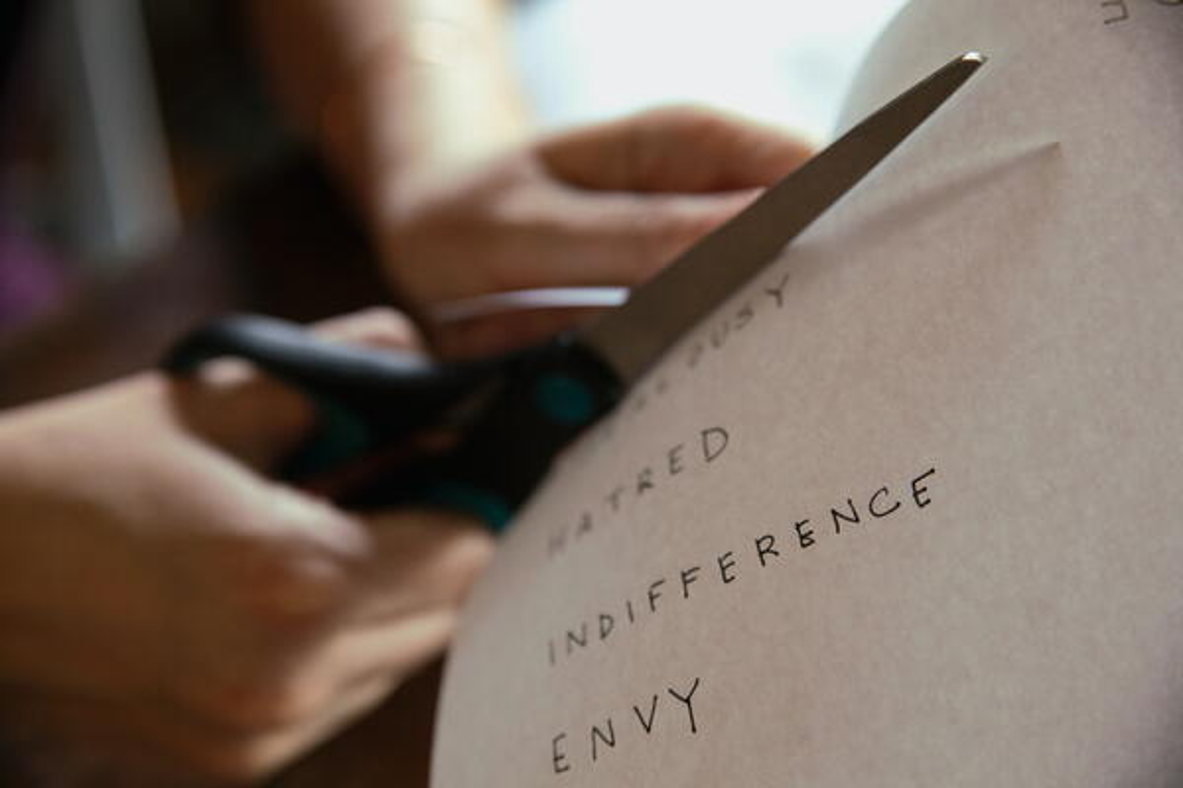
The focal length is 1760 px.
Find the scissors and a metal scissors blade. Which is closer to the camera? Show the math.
Scissors: pixel (558, 367), depth: about 35.7 cm
Metal scissors blade: pixel (762, 229), depth: about 31.6 cm
Compare the depths: 31.6 < 35.7
Answer: metal scissors blade
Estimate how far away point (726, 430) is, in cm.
30.6
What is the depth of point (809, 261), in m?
0.309
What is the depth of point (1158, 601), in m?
0.257
